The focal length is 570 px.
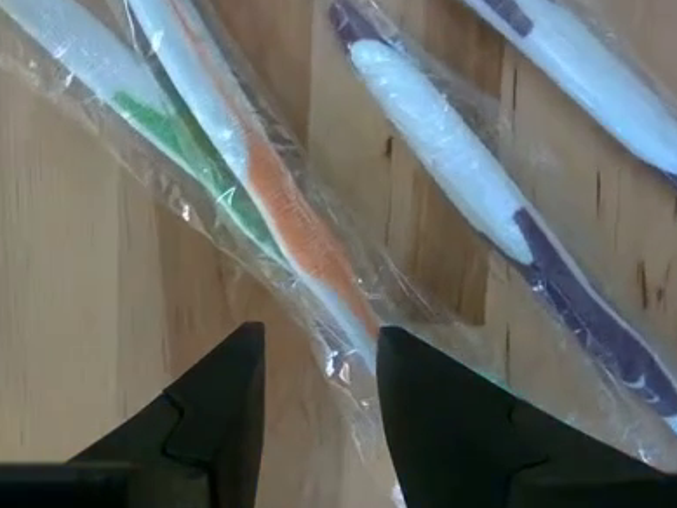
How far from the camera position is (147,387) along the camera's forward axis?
138 millimetres

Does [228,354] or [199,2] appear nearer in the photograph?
[228,354]

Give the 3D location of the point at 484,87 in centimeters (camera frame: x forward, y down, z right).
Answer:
(14.0, -4.0, 3.4)

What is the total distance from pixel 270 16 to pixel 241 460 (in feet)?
0.34

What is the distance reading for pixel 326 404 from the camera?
0.14 m

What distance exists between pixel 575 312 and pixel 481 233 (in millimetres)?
30

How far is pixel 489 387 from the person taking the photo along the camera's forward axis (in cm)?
8.1

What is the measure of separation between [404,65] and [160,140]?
5.8cm

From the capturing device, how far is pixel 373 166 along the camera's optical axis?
0.456 feet

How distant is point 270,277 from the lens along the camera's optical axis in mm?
131

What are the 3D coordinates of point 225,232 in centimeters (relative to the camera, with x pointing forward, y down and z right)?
(12.8, -0.5, -2.6)

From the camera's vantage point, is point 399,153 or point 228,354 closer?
point 228,354

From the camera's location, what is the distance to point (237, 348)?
0.09m

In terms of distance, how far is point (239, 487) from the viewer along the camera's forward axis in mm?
78

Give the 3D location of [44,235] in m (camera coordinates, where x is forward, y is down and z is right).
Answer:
(0.132, -0.005, -0.073)

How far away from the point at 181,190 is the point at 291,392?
0.06 m

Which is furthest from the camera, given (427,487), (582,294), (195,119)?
(582,294)

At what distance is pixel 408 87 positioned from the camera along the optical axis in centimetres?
13.1

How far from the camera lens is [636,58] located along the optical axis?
143mm

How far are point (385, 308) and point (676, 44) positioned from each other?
94mm

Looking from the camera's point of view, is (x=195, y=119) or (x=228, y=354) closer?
(x=228, y=354)

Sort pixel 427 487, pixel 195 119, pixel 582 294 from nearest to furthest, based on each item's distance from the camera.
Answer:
pixel 427 487 → pixel 195 119 → pixel 582 294

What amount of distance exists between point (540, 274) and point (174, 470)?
0.11 metres
